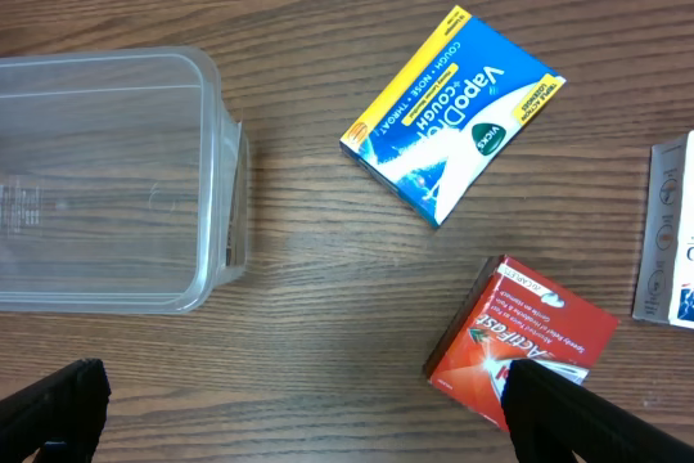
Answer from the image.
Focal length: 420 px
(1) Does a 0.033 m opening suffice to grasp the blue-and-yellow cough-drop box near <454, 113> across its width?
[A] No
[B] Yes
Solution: [A]
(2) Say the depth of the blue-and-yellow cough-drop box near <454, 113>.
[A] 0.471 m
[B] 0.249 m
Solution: [B]
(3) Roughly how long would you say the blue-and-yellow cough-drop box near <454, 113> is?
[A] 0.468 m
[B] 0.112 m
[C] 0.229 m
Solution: [B]
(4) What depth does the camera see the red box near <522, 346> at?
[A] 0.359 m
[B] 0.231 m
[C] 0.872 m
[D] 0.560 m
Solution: [B]
